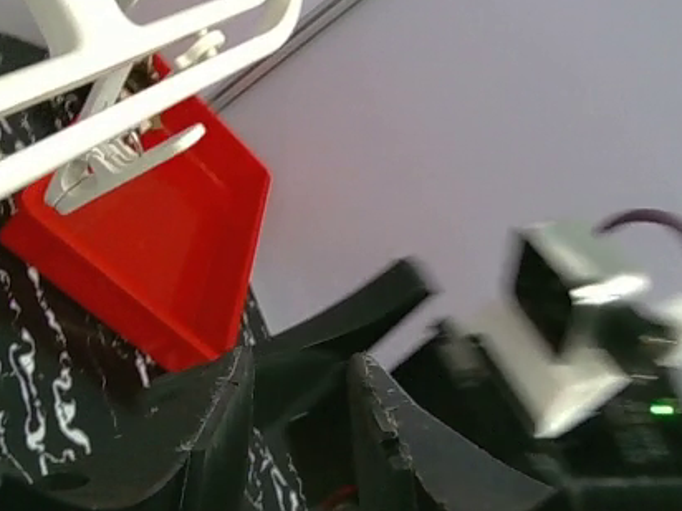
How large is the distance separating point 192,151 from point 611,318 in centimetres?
90.0

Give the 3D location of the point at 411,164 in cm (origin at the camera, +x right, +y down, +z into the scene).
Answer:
(10.4, -13.5, 97.6)

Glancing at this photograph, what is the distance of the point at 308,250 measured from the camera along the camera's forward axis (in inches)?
41.28

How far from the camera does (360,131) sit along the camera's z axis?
1.018m

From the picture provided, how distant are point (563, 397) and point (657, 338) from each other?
1.48 inches

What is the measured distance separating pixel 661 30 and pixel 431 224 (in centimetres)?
38.0

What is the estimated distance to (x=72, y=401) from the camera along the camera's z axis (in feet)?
2.073

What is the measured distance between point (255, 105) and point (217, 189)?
0.170m

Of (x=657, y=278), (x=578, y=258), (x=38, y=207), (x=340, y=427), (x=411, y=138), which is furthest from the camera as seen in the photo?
(x=411, y=138)

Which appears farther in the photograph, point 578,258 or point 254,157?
point 254,157

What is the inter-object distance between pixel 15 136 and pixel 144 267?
8.52 inches

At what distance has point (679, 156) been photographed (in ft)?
2.686

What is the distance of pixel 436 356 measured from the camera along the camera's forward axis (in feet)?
0.886

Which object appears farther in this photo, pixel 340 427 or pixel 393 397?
pixel 340 427

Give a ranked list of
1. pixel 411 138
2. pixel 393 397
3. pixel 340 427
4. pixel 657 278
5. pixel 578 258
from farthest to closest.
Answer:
pixel 411 138
pixel 657 278
pixel 340 427
pixel 578 258
pixel 393 397

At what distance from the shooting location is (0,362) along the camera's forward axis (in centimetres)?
58.5

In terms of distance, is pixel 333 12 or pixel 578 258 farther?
pixel 333 12

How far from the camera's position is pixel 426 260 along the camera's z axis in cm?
95.6

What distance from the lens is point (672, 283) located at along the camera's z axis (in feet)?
2.665

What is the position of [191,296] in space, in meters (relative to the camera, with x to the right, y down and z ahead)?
(-0.200, 0.055, 0.851)

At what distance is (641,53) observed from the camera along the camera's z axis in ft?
2.779

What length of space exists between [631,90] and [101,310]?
0.707 m

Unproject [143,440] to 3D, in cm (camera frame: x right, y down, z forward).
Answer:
(-2.7, 2.5, 8.6)
